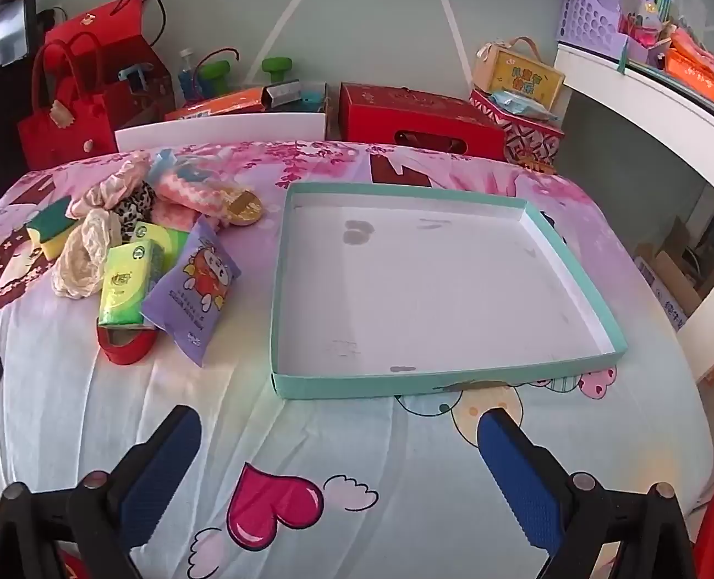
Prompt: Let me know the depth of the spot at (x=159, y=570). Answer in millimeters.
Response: 114 mm.

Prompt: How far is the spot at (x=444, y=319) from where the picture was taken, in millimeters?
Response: 268 mm.

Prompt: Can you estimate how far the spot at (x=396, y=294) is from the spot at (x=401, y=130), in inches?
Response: 17.6 in.

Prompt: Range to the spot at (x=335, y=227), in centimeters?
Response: 34.2 cm.

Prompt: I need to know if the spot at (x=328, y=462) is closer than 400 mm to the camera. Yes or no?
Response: Yes.

